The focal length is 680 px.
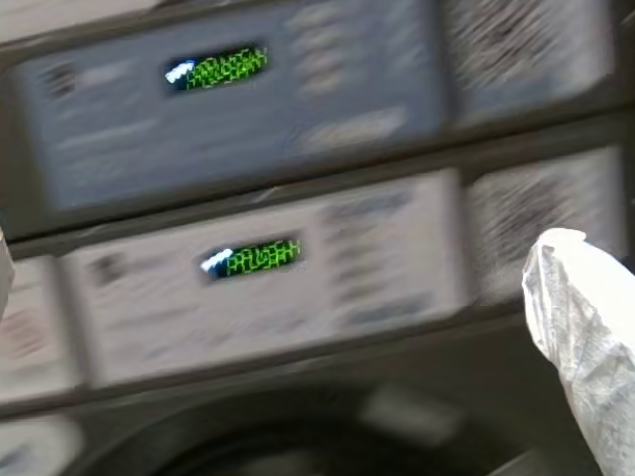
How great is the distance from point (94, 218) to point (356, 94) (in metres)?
0.198

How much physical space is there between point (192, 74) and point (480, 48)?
19.6cm

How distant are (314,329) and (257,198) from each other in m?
0.104

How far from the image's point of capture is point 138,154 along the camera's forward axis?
1.492 feet

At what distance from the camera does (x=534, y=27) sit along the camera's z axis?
0.496 m

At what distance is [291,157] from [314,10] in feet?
0.314

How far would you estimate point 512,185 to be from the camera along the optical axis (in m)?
0.511

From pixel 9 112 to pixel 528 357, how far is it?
0.418m

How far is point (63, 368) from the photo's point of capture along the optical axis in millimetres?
471

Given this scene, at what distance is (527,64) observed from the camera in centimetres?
50.0

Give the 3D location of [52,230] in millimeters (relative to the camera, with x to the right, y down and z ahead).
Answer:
(-187, -6, 454)

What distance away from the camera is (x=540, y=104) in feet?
1.659

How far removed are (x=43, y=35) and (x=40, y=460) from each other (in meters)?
0.309

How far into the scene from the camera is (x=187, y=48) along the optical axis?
17.70 inches

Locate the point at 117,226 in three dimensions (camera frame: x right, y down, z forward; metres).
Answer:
(-0.141, -0.008, 0.461)

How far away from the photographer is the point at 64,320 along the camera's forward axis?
0.466 metres

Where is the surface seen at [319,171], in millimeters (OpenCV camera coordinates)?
(-2, -45, 479)

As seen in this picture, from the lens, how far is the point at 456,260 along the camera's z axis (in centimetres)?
51.0
